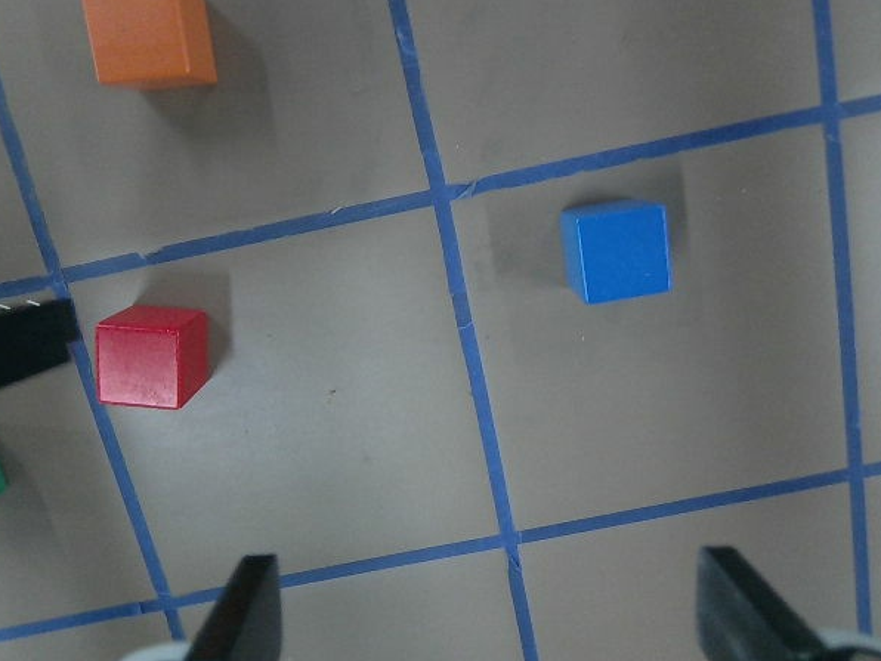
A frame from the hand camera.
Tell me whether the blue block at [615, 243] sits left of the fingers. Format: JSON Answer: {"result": false}
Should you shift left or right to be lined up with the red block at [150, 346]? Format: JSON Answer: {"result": "left"}
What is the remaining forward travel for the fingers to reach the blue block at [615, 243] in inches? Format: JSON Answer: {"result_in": 8.6}
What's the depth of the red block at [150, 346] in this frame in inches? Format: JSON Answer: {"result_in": 15.1}
